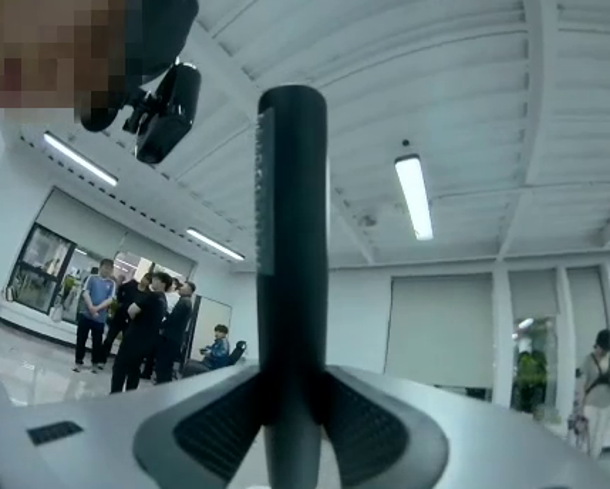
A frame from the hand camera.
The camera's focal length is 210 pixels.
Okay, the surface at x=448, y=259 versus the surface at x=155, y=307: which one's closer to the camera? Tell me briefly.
That's the surface at x=155, y=307.
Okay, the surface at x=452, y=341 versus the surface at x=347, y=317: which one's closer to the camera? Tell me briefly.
That's the surface at x=452, y=341.
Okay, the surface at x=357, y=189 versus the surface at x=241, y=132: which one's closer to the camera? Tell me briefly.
That's the surface at x=241, y=132.
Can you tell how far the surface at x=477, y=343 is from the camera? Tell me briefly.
228 cm, roughly.
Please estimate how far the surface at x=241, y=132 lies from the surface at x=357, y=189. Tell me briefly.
Just about 129 cm.
